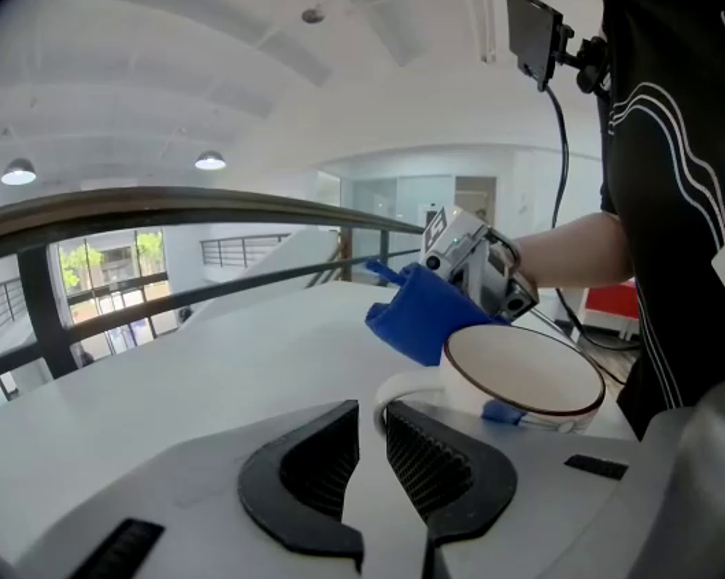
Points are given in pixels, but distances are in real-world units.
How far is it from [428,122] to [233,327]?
11.390ft

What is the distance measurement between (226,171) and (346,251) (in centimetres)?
429.0

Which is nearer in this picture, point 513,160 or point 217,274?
point 513,160

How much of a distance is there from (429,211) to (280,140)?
11.254 ft

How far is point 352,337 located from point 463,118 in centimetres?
340.1

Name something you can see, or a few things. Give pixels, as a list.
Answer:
- mug (525, 379)
- dark railing (130, 219)

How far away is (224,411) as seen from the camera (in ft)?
0.54

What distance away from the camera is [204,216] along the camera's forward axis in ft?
1.35

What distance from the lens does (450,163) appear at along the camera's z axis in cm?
395.7

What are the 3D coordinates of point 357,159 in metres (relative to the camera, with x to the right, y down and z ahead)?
(-0.103, -2.218, 3.240)

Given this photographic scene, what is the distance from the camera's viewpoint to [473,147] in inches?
92.79

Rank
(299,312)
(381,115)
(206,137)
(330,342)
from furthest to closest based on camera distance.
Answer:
1. (206,137)
2. (381,115)
3. (299,312)
4. (330,342)

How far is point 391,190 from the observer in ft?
16.44

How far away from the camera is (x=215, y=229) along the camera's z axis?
5771mm

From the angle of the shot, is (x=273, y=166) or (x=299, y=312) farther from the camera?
(x=273, y=166)

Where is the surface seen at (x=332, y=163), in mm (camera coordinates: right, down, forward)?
(-550, -2283, 3453)

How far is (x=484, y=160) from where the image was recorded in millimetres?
3594

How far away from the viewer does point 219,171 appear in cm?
480.9
